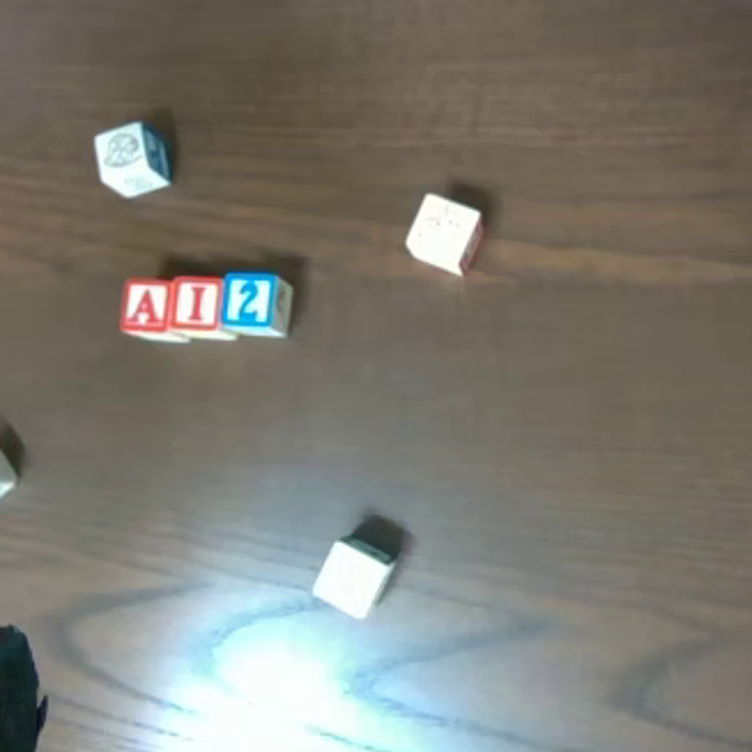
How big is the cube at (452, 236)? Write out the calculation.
Real span ≈ 3.6 cm
Edge pixels: (413, 221), (478, 246)
Span in pixels = √((478 − 413)² + (246 − 221)²) = 70 px
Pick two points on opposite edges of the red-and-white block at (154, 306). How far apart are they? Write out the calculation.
Real span ≈ 3.2 cm
Edge pixels: (154, 281), (154, 339)
Span in pixels = 339 − 281 = 58 px
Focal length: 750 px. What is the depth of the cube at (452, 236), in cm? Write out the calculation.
Distance from the camera = focal length × real span ÷ span in pixels = 750 × 3.6 ÷ 70 = 38.6 cm
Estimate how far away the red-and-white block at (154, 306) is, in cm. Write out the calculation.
Distance from the camera = focal length × real span ÷ span in pixels = 750 × 3.2 ÷ 58 = 41.4 cm
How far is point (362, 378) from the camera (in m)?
0.421
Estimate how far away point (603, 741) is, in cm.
38.2
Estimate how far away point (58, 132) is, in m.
0.472
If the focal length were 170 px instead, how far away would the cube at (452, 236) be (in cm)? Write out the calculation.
Distance from the camera = focal length × real span ÷ span in pixels = 170 × 3.6 ÷ 70 = 8.7 cm
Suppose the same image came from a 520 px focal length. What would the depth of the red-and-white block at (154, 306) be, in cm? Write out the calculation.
Distance from the camera = focal length × real span ÷ span in pixels = 520 × 3.2 ÷ 58 = 28.7 cm
